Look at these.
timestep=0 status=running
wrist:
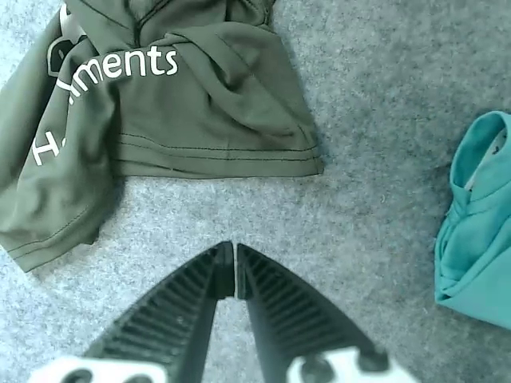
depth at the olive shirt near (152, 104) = 21.8 centimeters.
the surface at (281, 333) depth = 8.8 centimeters.
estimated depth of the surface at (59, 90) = 22.1 centimeters.
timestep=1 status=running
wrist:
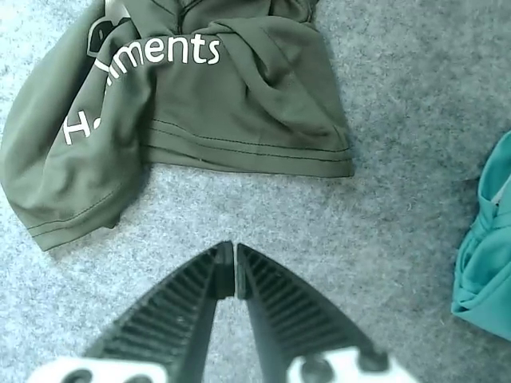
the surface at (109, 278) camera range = 26.3 centimeters.
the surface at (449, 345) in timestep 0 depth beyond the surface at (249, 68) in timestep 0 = 3.3 centimeters.
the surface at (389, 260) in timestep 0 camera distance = 24.6 centimeters.
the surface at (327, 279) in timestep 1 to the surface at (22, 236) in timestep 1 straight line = 22.3 centimeters.
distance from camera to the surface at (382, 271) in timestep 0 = 24.7 centimeters.
